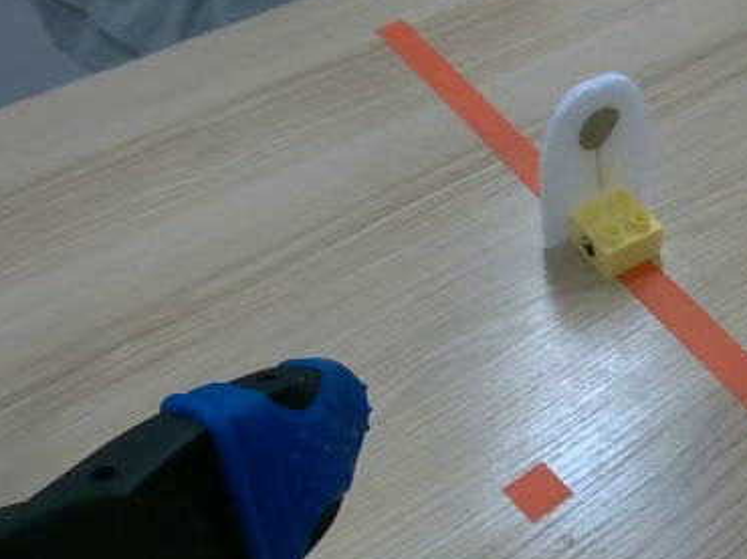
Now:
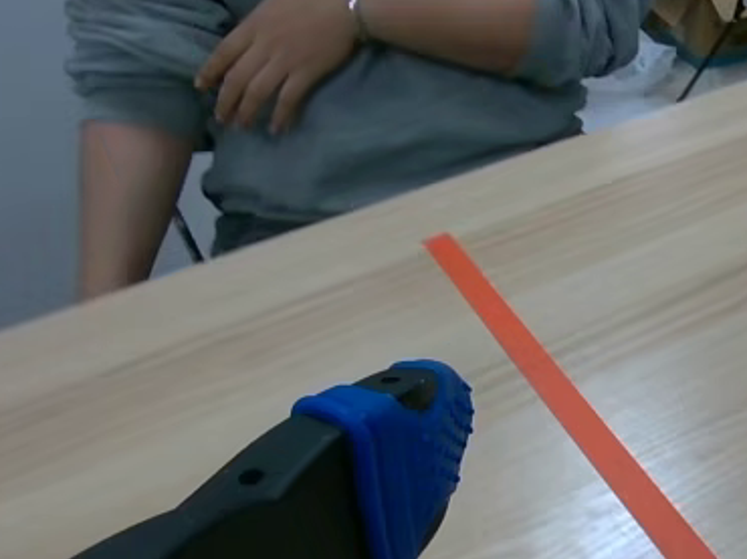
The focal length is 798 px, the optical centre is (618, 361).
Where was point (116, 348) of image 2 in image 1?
[47, 153]
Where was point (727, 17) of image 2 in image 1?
out of view
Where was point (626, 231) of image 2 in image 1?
[597, 11]
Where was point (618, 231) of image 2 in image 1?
[589, 11]
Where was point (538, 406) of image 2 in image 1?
[519, 189]
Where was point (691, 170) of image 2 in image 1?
out of view
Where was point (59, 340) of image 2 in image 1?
out of view
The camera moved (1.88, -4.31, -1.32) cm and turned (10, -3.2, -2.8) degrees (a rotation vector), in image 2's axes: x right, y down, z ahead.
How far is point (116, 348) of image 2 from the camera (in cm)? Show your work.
Match in image 1: (47, 153)
Lens distortion: too large to triangulate
Depth ≈ 47.7 cm
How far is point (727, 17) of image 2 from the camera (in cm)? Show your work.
Match in image 1: out of view, so can't triangulate
Depth ≈ 236.3 cm
